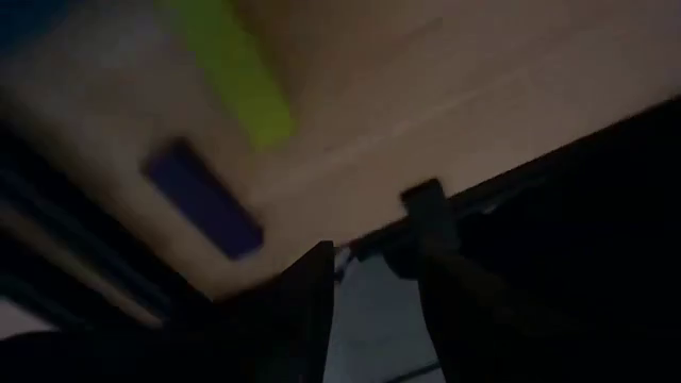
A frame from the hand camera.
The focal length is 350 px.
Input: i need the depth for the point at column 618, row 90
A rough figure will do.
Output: 21 cm
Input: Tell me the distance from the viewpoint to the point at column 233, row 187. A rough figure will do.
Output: 22 cm
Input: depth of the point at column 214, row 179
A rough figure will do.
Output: 21 cm
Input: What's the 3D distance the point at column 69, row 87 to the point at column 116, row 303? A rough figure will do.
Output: 16 cm
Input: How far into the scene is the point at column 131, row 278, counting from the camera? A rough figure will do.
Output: 23 cm
